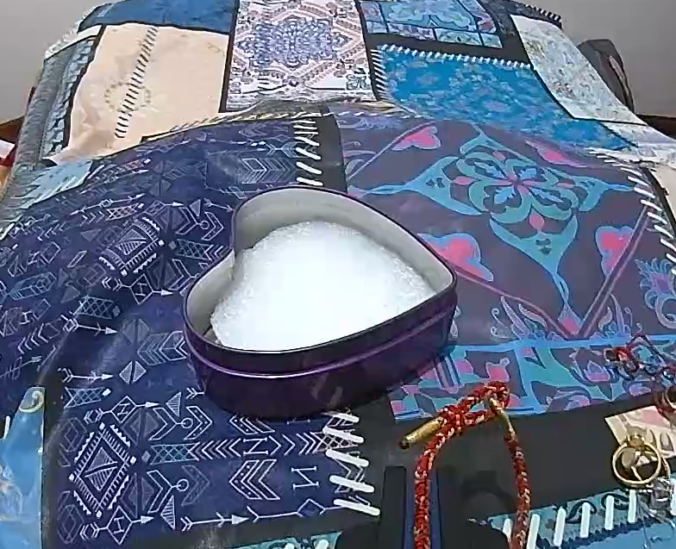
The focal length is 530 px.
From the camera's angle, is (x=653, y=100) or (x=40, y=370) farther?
(x=653, y=100)

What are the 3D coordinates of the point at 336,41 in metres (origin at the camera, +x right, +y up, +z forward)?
(-0.011, 0.297, 0.631)

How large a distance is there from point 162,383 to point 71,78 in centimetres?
46.5

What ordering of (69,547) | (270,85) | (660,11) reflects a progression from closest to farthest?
1. (69,547)
2. (270,85)
3. (660,11)

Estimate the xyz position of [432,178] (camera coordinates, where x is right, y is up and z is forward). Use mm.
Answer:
(49, 52, 277)

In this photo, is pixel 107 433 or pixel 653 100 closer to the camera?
pixel 107 433

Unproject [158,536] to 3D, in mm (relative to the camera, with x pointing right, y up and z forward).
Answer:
(-60, -80, 147)

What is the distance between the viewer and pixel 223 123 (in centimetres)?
31.7

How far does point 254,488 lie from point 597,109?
0.633 m

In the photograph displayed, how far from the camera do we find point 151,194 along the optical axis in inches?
10.42

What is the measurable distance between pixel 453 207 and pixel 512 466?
14.1 centimetres

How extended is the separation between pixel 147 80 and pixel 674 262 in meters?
0.541

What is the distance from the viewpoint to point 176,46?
0.588 m

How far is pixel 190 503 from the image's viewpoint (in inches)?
6.06

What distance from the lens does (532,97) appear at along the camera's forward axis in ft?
1.961

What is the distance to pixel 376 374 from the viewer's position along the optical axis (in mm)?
185

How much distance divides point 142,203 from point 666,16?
1.892 meters

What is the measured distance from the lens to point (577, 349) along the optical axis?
215 millimetres

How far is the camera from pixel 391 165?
0.286 metres

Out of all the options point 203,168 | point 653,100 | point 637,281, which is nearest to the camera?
point 637,281

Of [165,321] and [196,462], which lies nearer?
[196,462]

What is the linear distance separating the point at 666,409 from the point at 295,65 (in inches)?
21.49

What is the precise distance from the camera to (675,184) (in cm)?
29.4
